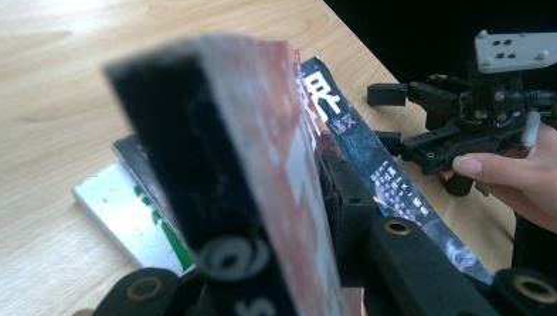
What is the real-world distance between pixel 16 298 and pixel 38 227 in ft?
0.105

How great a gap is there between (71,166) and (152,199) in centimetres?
5.3

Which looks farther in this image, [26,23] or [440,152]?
[440,152]

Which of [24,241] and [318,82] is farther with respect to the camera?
[318,82]

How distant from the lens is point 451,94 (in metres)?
0.292

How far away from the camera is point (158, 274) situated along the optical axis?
62mm

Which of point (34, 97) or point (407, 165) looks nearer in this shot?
point (34, 97)

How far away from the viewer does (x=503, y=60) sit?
22.1 cm

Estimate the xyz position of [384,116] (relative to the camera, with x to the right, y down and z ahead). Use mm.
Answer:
(121, -47, 351)

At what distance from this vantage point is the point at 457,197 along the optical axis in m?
0.347

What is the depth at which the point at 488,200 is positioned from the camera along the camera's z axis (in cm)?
37.9

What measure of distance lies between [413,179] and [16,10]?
1.157 ft

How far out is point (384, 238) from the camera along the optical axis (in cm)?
6.9

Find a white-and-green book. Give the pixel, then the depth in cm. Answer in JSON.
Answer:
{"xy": [129, 220], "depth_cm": 15.4}

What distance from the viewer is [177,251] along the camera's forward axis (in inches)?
6.23

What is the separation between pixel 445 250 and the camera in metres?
0.249

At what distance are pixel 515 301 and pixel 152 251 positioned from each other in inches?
5.75

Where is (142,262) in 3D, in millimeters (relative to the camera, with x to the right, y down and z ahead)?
(-67, 51, 148)
